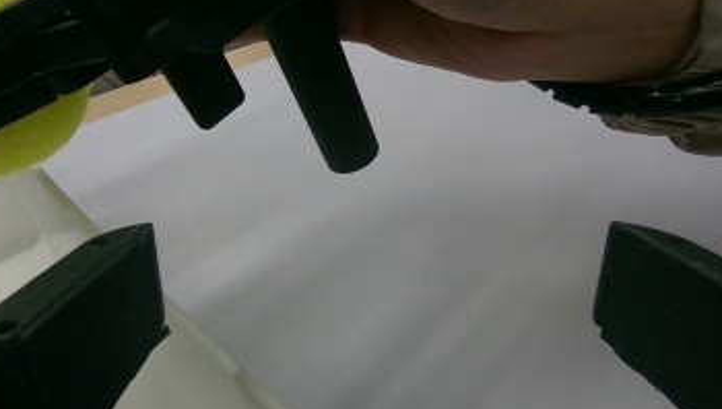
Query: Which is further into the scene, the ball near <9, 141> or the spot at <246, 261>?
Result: spot at <246, 261>
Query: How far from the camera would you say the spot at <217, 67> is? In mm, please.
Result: 130
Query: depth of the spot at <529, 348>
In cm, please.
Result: 23.6
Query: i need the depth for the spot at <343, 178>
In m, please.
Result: 0.344
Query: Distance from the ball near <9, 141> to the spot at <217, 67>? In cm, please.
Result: 6.1
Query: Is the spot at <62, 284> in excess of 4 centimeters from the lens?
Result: yes
